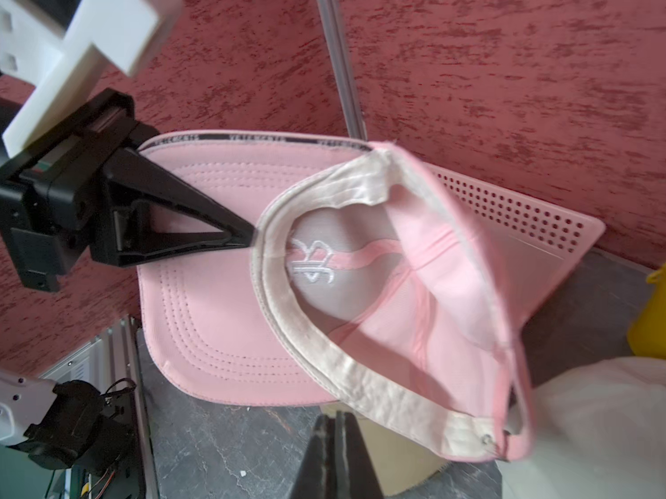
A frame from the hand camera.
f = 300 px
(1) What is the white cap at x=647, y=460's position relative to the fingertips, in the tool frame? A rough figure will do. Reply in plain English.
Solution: 9 inches right, 5 inches down and 3 inches forward from the fingertips.
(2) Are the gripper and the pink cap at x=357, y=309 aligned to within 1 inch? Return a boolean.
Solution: False
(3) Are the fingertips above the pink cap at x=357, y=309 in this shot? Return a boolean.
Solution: False.
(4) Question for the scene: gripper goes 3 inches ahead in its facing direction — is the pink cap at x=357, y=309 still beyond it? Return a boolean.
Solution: True
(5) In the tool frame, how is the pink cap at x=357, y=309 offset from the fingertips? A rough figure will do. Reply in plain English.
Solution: Measured from the fingertips in the gripper's frame, the pink cap at x=357, y=309 lies 1 inch right, 2 inches down and 5 inches forward.
